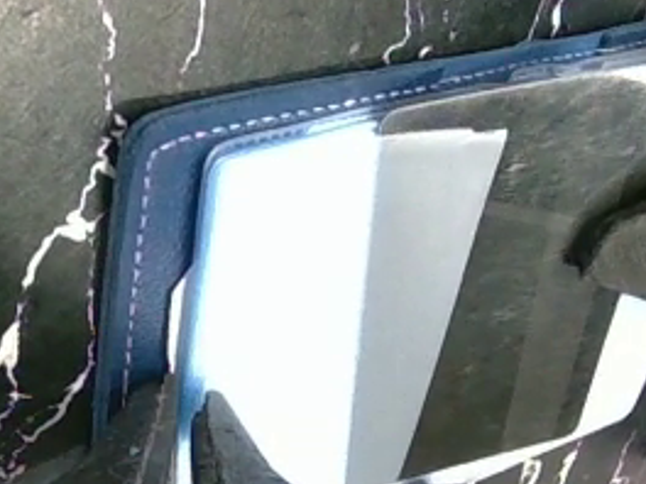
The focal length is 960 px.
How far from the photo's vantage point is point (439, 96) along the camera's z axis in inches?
5.92

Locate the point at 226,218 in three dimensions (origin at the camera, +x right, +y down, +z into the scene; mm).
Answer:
(-14, -3, 133)

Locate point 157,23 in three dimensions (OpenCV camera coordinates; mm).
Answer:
(-20, -26, 116)

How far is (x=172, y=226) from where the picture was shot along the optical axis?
0.424 feet

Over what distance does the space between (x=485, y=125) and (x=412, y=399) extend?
0.06 m

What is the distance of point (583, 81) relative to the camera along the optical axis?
171mm

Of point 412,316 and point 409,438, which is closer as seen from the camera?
point 412,316

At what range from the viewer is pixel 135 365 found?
138mm

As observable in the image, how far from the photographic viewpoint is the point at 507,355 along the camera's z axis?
0.646ft

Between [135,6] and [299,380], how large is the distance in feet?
0.24

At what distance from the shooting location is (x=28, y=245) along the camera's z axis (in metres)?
0.12

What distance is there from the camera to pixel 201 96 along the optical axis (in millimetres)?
126

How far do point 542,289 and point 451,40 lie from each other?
5.7cm

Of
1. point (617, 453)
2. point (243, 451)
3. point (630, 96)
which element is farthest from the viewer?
point (617, 453)

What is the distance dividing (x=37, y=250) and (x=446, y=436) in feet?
0.36

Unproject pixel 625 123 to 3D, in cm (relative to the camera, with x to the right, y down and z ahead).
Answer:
(5.4, -2.1, 18.2)

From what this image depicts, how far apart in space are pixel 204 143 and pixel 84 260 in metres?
0.02

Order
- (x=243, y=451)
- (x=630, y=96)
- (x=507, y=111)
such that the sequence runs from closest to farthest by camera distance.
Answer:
(x=243, y=451) → (x=507, y=111) → (x=630, y=96)

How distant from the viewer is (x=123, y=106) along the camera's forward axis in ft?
0.39

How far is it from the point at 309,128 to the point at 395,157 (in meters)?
0.02

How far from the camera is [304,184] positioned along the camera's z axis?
13.9 centimetres

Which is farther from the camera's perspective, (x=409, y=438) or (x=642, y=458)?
(x=642, y=458)

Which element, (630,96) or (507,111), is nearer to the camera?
(507,111)
